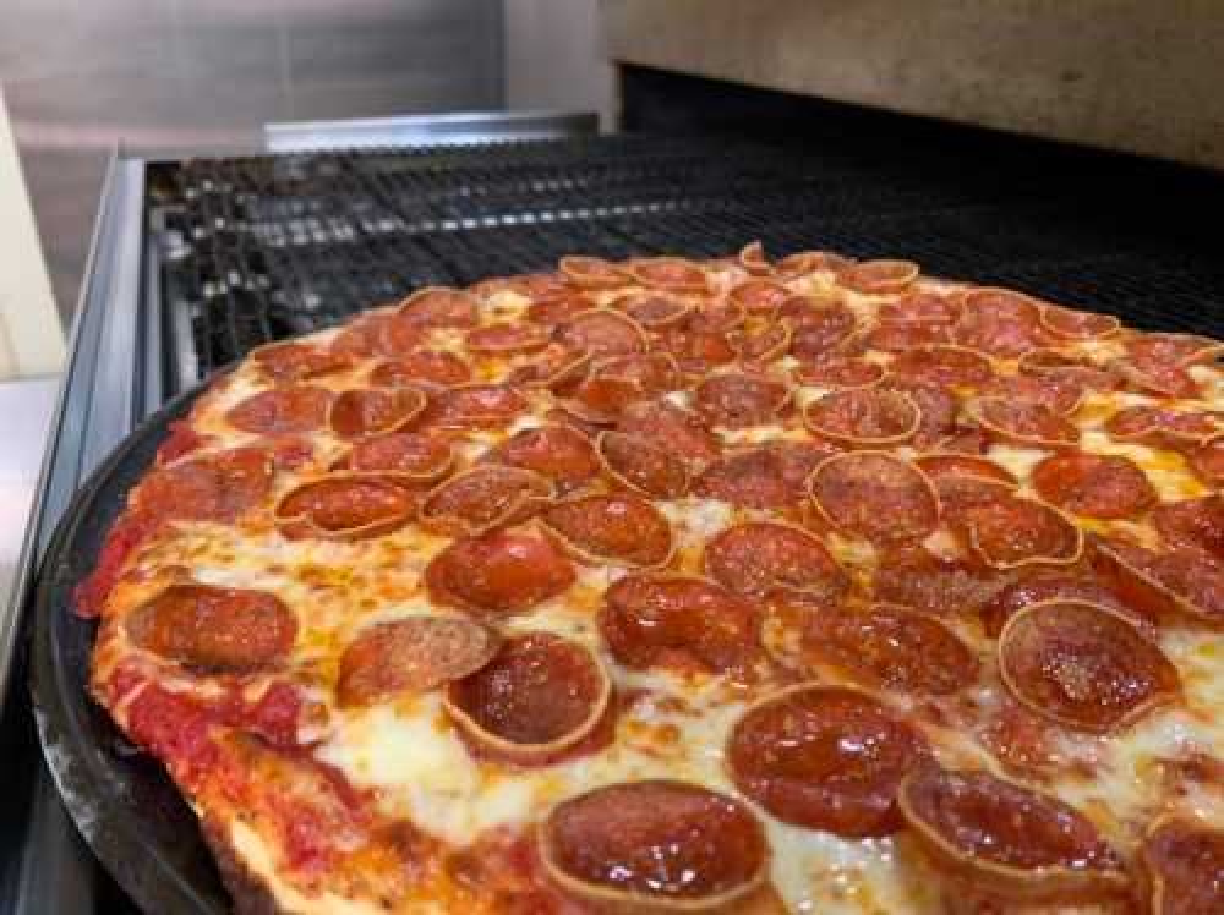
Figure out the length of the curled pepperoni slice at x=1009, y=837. 35 millimetres
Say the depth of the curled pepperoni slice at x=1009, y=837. 224 millimetres
